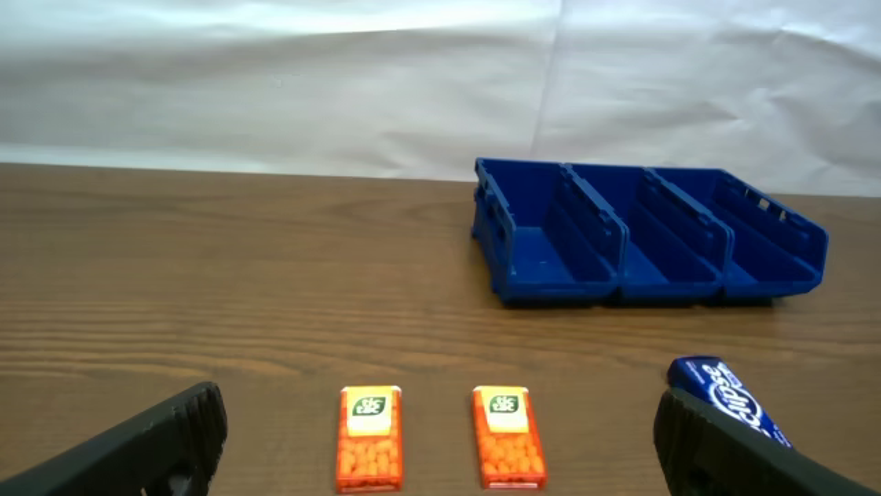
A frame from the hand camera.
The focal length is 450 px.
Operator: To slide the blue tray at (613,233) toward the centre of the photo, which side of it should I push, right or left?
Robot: right
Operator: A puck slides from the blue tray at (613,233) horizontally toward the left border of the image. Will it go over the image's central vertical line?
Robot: yes
